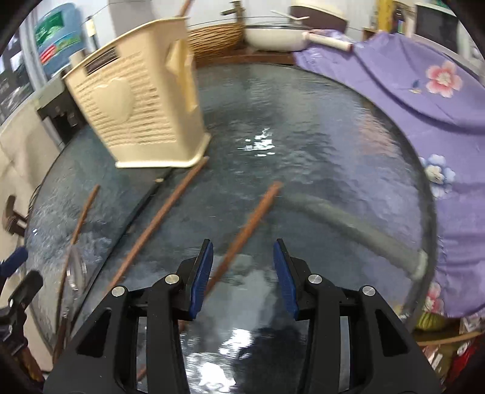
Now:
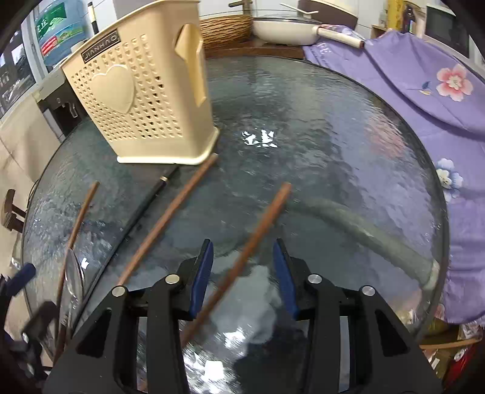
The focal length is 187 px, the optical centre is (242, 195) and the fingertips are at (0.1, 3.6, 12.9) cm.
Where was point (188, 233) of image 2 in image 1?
[182, 230]
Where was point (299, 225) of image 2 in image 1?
[285, 221]
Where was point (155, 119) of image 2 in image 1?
[150, 126]
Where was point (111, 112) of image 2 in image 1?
[111, 121]
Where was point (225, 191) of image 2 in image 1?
[216, 190]
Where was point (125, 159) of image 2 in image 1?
[123, 164]
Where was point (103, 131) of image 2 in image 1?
[102, 138]
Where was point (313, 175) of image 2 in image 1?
[301, 174]
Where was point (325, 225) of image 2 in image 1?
[310, 220]
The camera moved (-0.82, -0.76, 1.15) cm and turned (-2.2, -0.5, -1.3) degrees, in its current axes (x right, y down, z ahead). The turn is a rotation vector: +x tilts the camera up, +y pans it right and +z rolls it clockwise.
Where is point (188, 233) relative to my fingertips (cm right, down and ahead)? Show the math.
Same point in image 1: (182, 230)
Lens distortion: small
Without the rotation = (182, 230) rotated by (2.2, 0.5, 1.3) degrees = (183, 221)
Parallax in y = 221 - 233 = -12 px
Pixels from centre = 221 - 195 = 26 px
Depth = (focal length * move down - pixels from centre * move ahead) / parallax = (187 * (-0.76) - 26 * 1.15) / (-12) = (-142.12 - 29.9) / (-12) = -172.02 / (-12) = 14.3 cm
Right of the camera ~ -4.2 cm
Down from the camera ~ 3.1 cm
Offset = (right, down, depth) - fingertips = (-4.2, 3.1, 14.3) - (0.1, 3.6, 12.9) = (-4.3, -0.5, 1.4) cm
Would closing now pinch that exact spot? maybe
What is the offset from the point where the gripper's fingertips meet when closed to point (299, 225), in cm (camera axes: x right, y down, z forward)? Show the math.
Same point in image 1: (285, 221)
Lens distortion: too large to triangulate
Estimated depth ~ 14.2 cm
Right of the camera ~ 4.5 cm
Down from the camera ~ 2.4 cm
Offset = (right, down, depth) - fingertips = (4.5, 2.4, 14.2) - (0.1, 3.6, 12.9) = (4.4, -1.2, 1.3) cm
Would closing now pinch that exact spot? no
